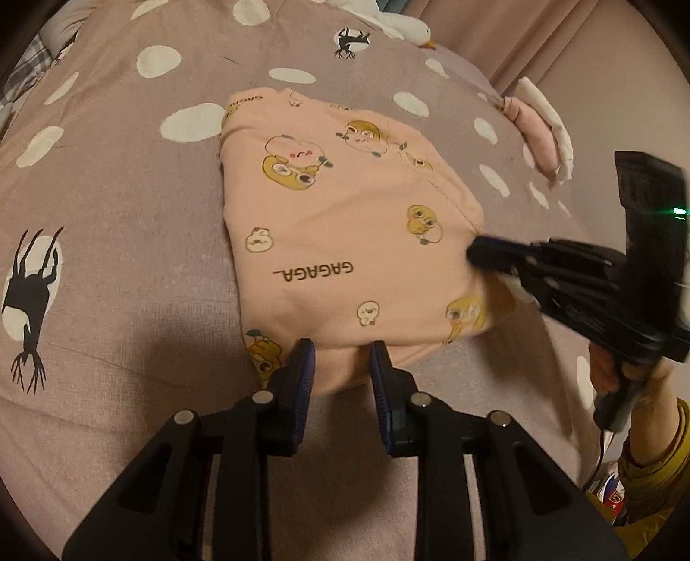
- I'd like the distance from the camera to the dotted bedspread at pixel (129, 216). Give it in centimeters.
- 11.5 cm from the camera.
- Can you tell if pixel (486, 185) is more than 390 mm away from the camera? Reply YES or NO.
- NO
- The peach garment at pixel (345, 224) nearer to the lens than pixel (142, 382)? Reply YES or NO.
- NO
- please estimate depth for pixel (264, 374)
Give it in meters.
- I'd estimate 0.102 m.
